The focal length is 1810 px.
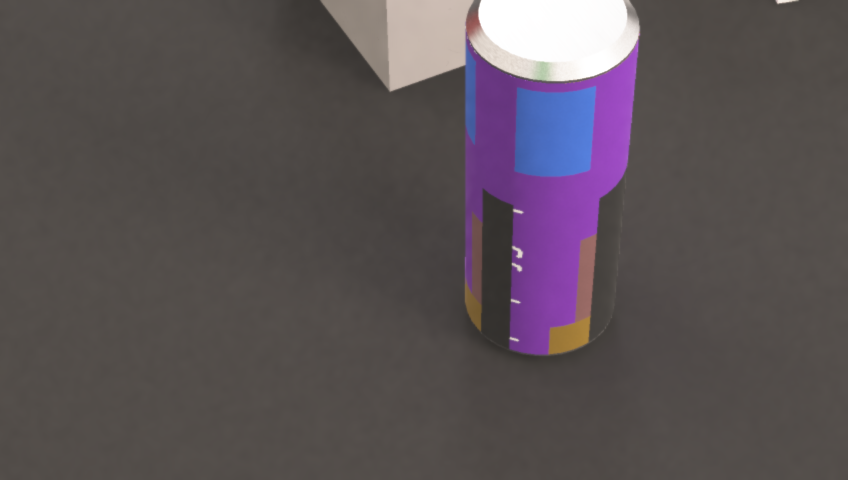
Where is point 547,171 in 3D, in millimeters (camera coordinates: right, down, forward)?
(38, -21, 562)

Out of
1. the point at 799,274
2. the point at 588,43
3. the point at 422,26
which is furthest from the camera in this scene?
the point at 422,26

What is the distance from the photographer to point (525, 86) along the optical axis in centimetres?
53.9

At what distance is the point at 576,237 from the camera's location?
0.58m

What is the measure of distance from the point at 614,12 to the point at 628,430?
14.6cm

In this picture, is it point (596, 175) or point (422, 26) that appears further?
point (422, 26)

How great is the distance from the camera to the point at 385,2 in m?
0.70

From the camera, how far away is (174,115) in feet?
2.36

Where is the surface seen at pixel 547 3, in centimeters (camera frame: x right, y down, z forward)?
(3.8, -7.2, 55.4)

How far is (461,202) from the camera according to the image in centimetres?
68.4

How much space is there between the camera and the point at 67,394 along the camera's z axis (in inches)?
24.51

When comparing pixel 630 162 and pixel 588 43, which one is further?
pixel 630 162

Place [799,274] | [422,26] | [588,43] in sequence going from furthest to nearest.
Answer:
[422,26] > [799,274] > [588,43]

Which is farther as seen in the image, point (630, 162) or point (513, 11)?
point (630, 162)

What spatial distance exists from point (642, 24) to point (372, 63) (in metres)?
0.12

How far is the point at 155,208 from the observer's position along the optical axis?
2.245ft

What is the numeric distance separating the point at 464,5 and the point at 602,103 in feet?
0.59

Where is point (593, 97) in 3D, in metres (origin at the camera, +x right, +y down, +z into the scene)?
(0.051, -0.043, 0.543)

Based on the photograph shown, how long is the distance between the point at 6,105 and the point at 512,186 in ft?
0.83

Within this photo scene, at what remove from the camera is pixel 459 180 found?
0.69m

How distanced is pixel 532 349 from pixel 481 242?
1.86 inches

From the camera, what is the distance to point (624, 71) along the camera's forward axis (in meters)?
0.55

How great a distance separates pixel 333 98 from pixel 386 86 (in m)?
0.02
